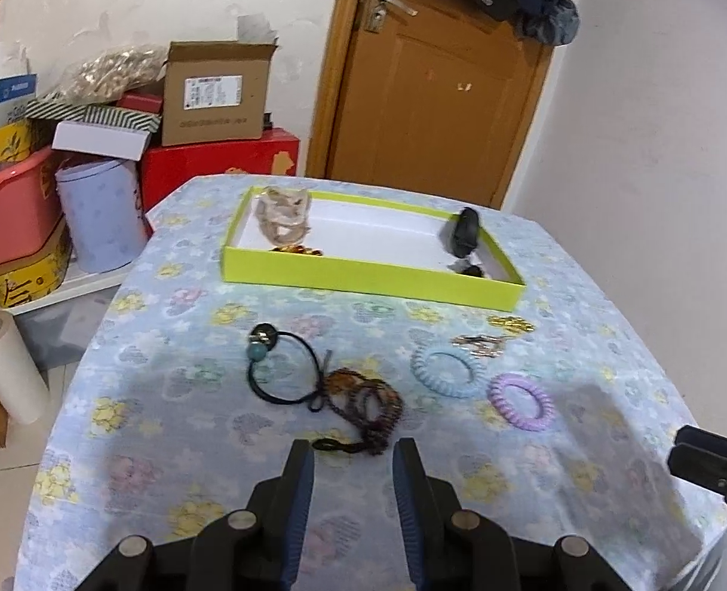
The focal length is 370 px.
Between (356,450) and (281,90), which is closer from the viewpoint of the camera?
(356,450)

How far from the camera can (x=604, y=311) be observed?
1.363 ft

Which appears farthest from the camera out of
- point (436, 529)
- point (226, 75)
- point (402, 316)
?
point (226, 75)

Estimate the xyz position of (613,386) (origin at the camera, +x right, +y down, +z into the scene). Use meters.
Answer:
(0.245, 0.078, 0.290)

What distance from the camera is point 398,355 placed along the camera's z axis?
263 millimetres

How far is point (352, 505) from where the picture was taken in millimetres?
163

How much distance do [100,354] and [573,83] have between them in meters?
1.72

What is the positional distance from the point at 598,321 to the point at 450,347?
0.25 meters

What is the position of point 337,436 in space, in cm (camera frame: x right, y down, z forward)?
(-1.4, 8.0, 19.7)

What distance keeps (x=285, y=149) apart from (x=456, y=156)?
2.314ft

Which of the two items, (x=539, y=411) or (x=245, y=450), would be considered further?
(x=539, y=411)

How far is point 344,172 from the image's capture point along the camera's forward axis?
44.62 inches

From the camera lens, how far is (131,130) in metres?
0.59

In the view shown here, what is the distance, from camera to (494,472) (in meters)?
0.19

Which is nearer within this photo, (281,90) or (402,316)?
(402,316)

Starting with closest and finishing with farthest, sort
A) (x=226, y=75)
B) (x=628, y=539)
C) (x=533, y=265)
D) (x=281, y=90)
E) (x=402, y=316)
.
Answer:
1. (x=628, y=539)
2. (x=402, y=316)
3. (x=533, y=265)
4. (x=226, y=75)
5. (x=281, y=90)

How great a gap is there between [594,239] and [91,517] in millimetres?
1577

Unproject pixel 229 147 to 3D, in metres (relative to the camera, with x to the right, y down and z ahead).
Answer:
(-0.312, -0.362, 0.786)

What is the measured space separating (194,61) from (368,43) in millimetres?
499

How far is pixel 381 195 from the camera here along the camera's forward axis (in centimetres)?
53.7

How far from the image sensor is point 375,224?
1.434 ft

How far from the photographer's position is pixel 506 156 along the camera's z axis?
1.41 meters

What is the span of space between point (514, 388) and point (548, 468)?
7.2cm
